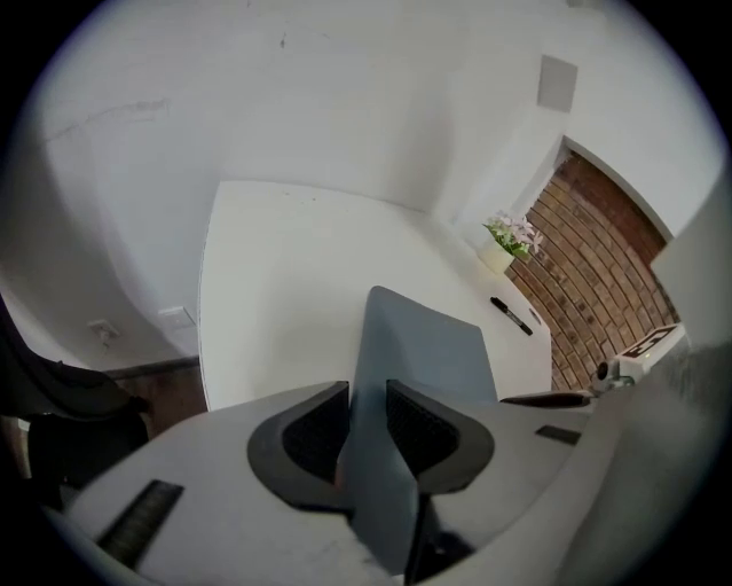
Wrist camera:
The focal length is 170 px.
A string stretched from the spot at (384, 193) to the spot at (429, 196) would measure 19.9 centimetres.
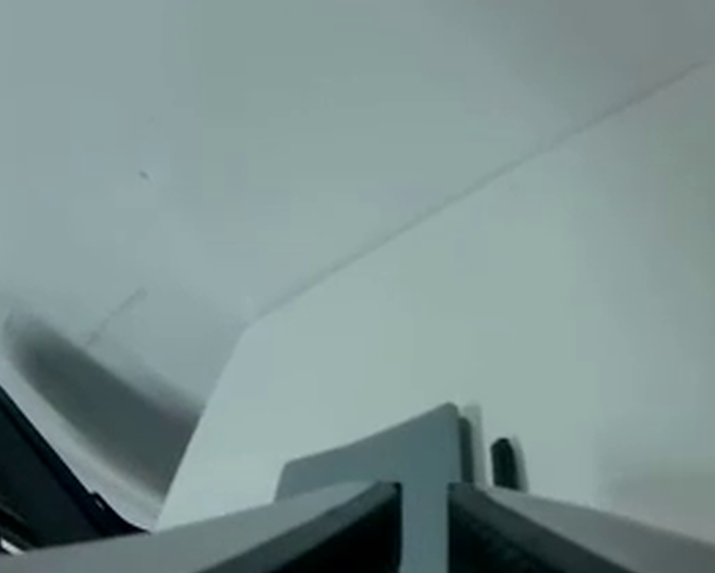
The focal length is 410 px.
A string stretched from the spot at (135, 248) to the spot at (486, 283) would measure 54.5 centimetres.
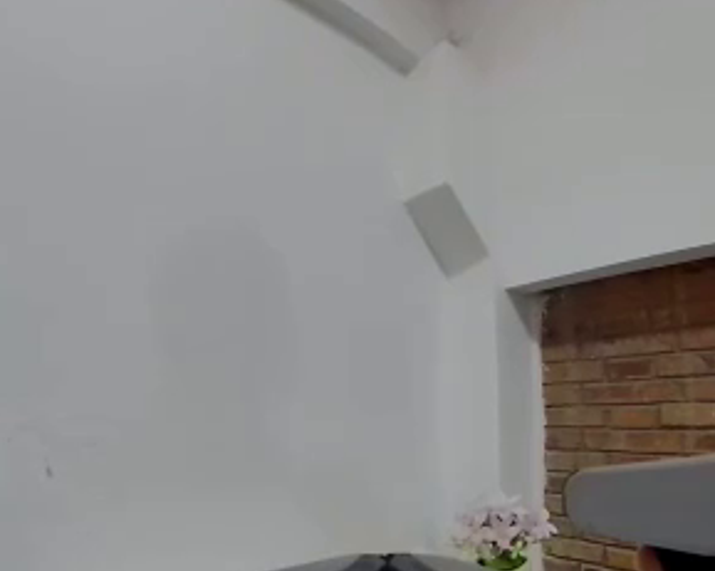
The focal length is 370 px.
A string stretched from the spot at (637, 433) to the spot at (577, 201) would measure 60.3 centimetres.
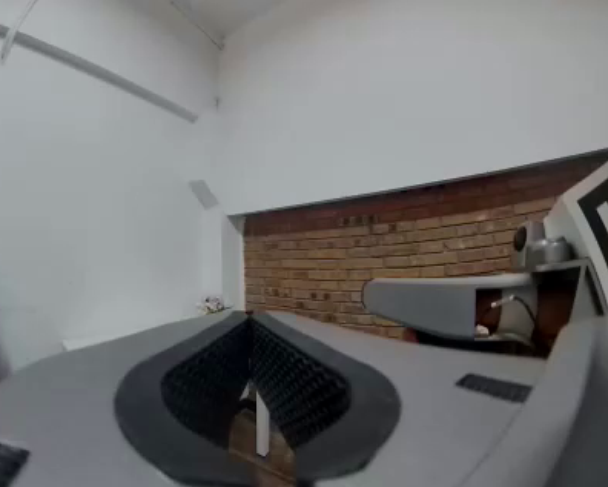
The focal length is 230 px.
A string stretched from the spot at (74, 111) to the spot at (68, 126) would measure 10.3 centimetres.
